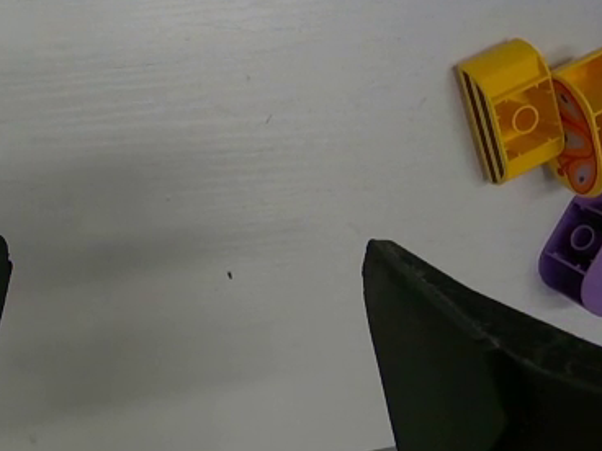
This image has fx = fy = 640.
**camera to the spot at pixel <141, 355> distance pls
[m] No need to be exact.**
0.30

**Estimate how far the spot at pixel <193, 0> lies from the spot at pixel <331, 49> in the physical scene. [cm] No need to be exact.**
7

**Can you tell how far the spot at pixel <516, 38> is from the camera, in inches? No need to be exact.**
12

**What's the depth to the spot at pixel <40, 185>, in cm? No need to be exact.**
26

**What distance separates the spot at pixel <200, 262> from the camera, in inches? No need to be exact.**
12

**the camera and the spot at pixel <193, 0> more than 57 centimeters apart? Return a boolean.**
false

